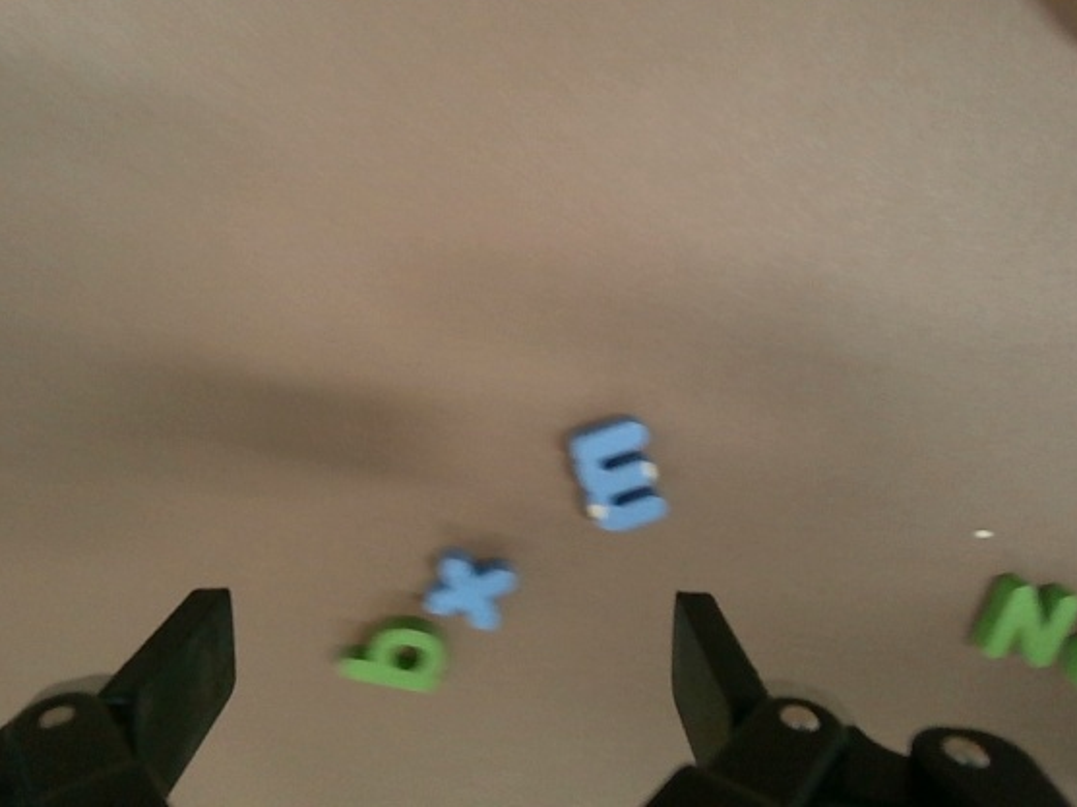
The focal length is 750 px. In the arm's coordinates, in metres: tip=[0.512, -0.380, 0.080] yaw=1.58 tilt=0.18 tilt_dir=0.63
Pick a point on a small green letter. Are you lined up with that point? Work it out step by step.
Small green letter: at (1025, 614)
Going straight down, the gripper lands at: (441, 479)
Gap right in the image ≈ 0.215 m
Gap up in the image ≈ -0.066 m
Image right, in the arm's axes = (cos(yaw), sin(yaw)) = (cos(1.58), sin(1.58)) = (-0.009, 1.000)
Image up, in the arm's axes = (-sin(yaw), cos(yaw)) = (-1.000, -0.009)
Move = gap right × image right + gap up × image up = 0.215 × (-0.009, 1.000) + (-0.066) × (-1.000, -0.009) = (0.064, 0.216) m
New position = tip + move = (0.512, -0.380) + (0.064, 0.216) = (0.576, -0.164) m
Distance to move = √(0.064² + 0.216²) = 0.225 m
Lined up (within 0.02 m)? 0.225 ≥ 0.02, so no
